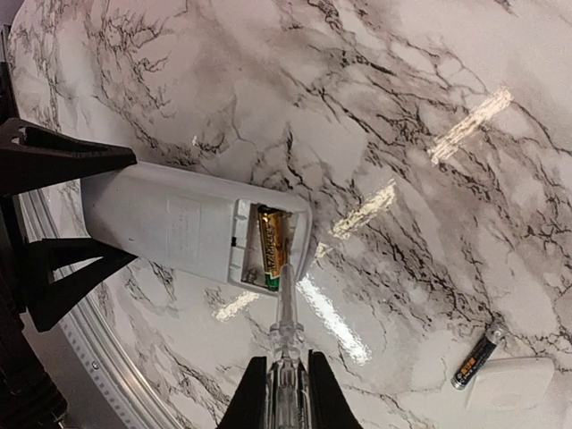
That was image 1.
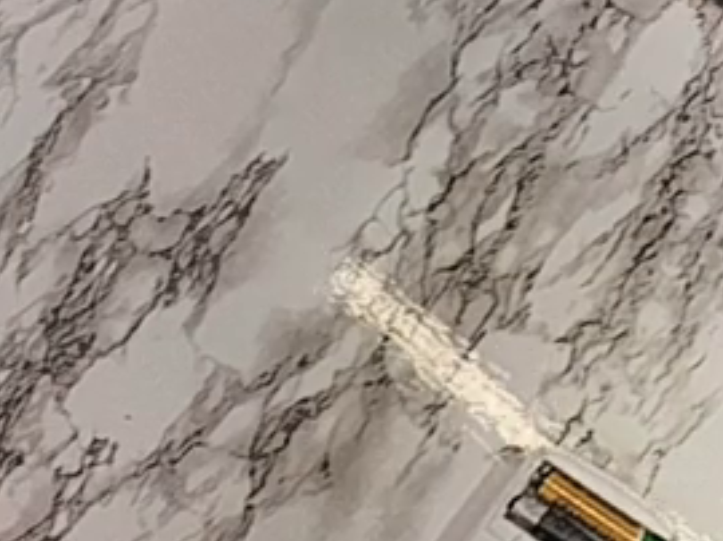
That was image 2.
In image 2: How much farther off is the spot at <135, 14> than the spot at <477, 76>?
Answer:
0.051 metres
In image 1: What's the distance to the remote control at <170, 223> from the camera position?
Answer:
0.146 metres
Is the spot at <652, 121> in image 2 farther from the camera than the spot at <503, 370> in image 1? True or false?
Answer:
True
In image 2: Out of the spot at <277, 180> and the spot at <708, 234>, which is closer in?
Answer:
The spot at <708, 234>
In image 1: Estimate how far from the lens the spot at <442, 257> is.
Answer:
0.131 metres
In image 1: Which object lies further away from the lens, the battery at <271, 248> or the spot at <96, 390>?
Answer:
The spot at <96, 390>
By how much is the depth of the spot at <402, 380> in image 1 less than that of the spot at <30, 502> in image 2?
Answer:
0.172 metres
